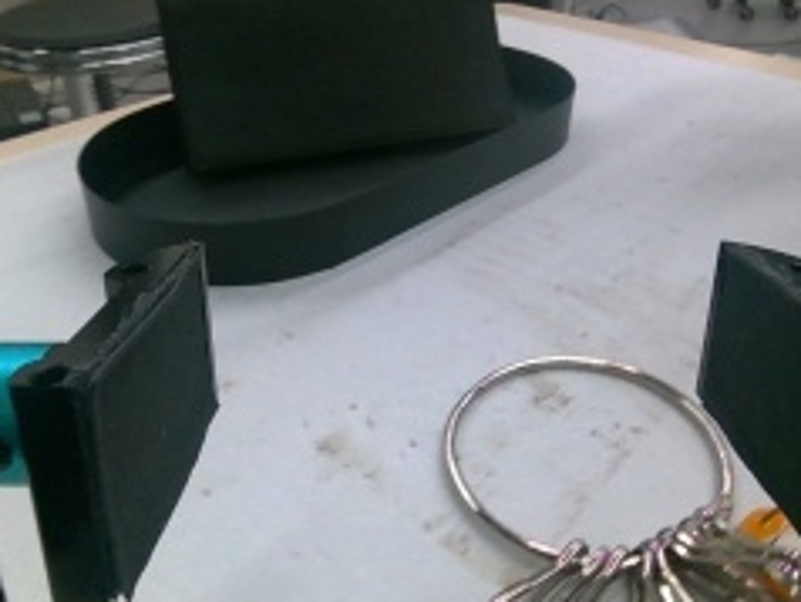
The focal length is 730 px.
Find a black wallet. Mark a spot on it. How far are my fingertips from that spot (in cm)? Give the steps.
Where the fingertips would meet: at (456, 330), depth ≈ 11.4 cm
Black wallet: at (328, 65), depth ≈ 39.2 cm
Forward = object depth - fingertip depth = 39.2 - 11.4 = 27.8 cm
Right of the fingertips ≈ -4.5 cm
Down from the fingertips ≈ -12.3 cm
Total distance = √(forward² + right² + down²) = √(27.8² + (-4.5)² + (-12.3)²) = 30.7 cm
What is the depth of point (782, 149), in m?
0.420
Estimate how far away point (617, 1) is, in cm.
317.1
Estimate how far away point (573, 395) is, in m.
0.248
